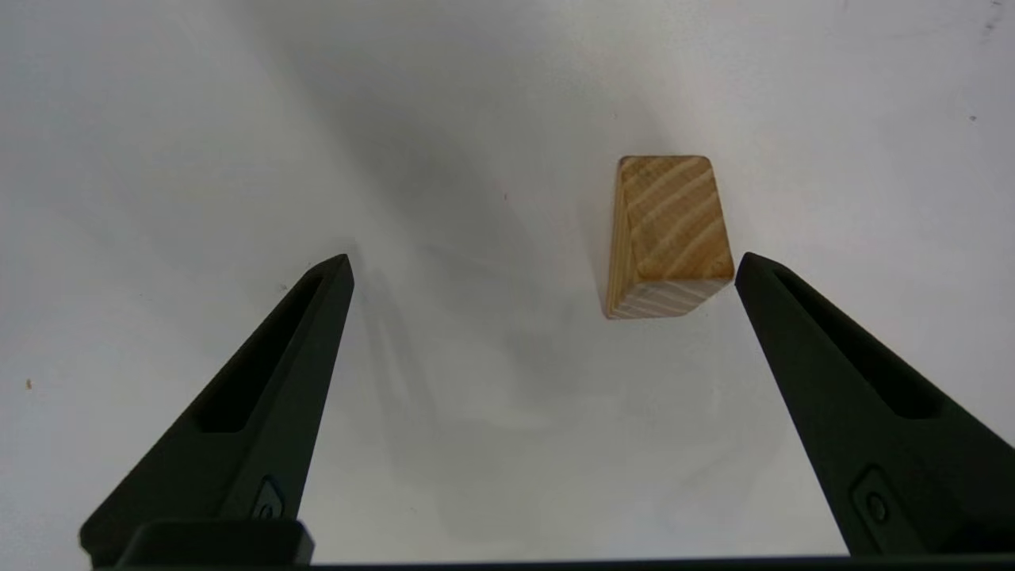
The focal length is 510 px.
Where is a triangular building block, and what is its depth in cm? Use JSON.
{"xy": [670, 233], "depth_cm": 12.8}
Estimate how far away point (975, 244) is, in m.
0.15
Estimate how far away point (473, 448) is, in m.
0.17
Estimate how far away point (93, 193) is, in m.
0.13
